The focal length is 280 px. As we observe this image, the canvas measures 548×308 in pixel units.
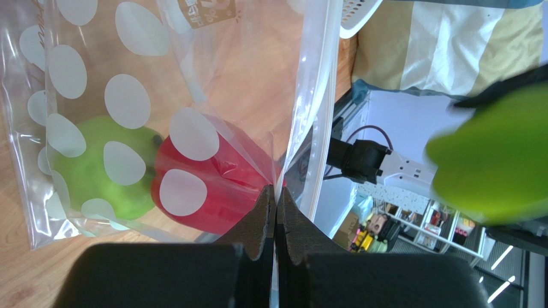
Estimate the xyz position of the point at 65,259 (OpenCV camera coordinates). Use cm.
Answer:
(-19.0, 9.2, 24.6)

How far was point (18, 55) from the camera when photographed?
17.5cm

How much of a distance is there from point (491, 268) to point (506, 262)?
240 millimetres

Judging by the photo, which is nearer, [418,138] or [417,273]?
[417,273]

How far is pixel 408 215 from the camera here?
4279 millimetres

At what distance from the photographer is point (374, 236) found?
3.976 m

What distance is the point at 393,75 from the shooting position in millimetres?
594

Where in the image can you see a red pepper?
[219, 185]

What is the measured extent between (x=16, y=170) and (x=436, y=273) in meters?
0.261

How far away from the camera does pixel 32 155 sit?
0.198m

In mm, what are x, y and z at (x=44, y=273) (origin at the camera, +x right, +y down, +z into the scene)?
(-200, 100, 235)

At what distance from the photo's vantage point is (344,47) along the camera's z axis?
22.79 inches

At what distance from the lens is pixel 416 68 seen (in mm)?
563

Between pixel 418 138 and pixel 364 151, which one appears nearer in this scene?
pixel 364 151

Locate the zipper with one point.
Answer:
[315, 96]

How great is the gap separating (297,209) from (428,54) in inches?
21.95

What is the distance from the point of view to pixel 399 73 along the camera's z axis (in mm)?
586

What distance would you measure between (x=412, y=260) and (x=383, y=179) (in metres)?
0.552

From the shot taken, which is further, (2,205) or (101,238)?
(101,238)
